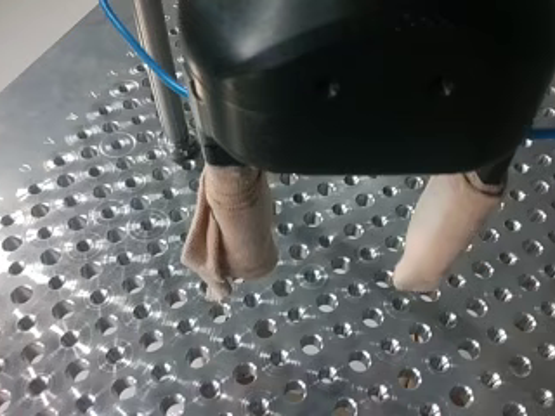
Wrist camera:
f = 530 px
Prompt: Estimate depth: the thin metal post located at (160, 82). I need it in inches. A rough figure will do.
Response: 10

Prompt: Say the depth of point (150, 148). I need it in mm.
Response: 280

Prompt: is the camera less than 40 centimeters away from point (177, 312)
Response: Yes.

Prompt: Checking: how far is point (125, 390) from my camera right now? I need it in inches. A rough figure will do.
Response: 8

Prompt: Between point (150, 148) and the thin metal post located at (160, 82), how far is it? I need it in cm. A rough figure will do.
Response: 5

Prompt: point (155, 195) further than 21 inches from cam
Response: No.

